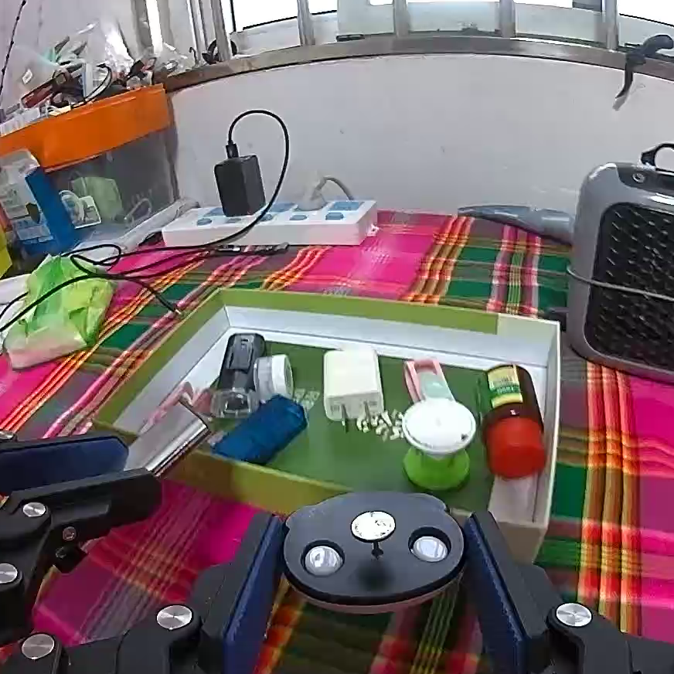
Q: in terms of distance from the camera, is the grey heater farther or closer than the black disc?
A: farther
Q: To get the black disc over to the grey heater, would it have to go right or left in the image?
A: right
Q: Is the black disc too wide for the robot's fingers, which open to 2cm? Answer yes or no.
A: yes
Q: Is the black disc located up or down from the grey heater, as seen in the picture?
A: down
